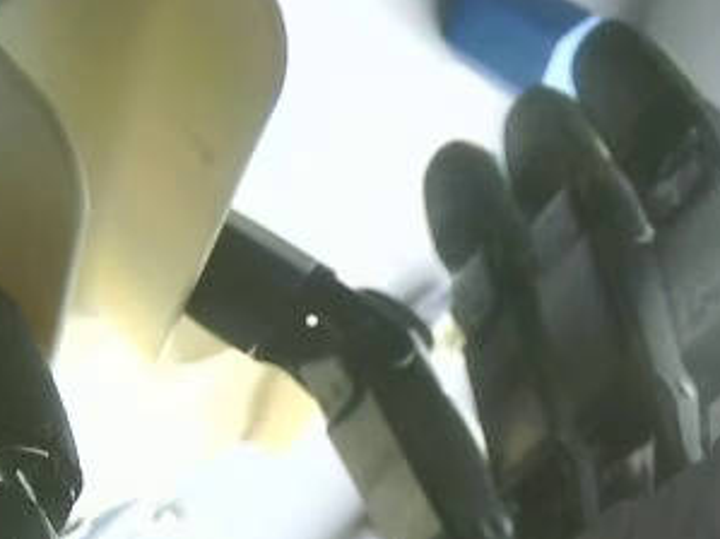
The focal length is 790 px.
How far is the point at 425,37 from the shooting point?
24.5 centimetres

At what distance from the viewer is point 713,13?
31.5 cm

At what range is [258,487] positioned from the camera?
0.318 meters

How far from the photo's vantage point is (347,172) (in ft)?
0.835

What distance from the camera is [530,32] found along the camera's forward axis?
0.234 meters
